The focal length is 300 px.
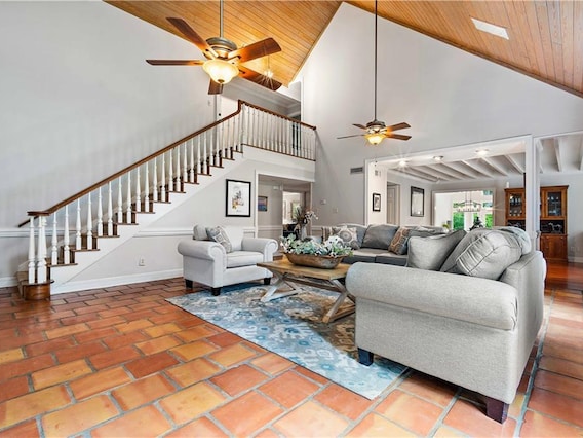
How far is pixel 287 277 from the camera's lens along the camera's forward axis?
3.32 m

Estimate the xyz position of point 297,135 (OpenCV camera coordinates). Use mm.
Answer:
(157, -2064, 7390)

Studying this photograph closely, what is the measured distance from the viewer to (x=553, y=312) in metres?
3.12

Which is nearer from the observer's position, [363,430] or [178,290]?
[363,430]

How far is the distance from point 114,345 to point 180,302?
116 cm

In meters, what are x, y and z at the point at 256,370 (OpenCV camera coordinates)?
(-0.22, 0.98, 1.95)

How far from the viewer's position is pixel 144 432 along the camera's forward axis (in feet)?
4.65

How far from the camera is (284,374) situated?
189cm

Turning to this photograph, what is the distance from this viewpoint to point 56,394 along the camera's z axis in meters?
1.74

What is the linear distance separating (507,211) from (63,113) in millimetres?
10618

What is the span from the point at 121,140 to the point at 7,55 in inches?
68.1

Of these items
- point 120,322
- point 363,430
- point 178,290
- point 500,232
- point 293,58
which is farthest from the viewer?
point 293,58

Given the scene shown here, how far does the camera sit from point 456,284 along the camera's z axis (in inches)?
58.2

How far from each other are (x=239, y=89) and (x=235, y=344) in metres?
7.07

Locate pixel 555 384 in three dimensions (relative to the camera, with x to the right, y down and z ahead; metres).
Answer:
(1.61, 1.00, 1.75)

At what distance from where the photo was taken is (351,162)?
6.78m

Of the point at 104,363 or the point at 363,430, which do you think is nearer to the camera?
the point at 363,430

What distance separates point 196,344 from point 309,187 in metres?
6.11

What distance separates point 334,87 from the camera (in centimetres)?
711

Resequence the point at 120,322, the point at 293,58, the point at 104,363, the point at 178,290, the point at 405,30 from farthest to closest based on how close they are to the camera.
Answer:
the point at 293,58 → the point at 405,30 → the point at 178,290 → the point at 120,322 → the point at 104,363

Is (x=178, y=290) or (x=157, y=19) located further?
(x=157, y=19)

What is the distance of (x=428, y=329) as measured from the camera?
63.5 inches

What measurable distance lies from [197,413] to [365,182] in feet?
18.7
